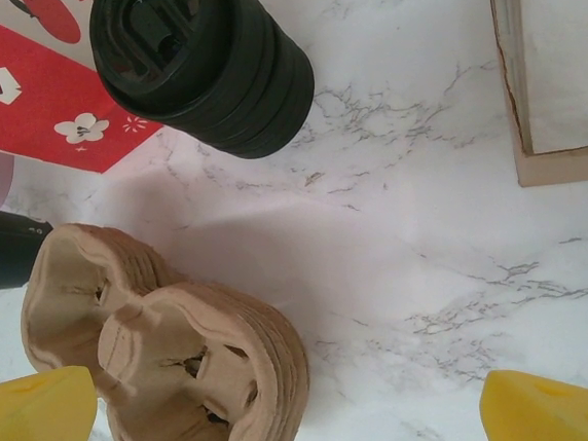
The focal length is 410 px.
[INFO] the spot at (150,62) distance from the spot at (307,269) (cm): 15.0
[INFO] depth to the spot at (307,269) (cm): 26.3
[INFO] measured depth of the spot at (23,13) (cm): 23.0
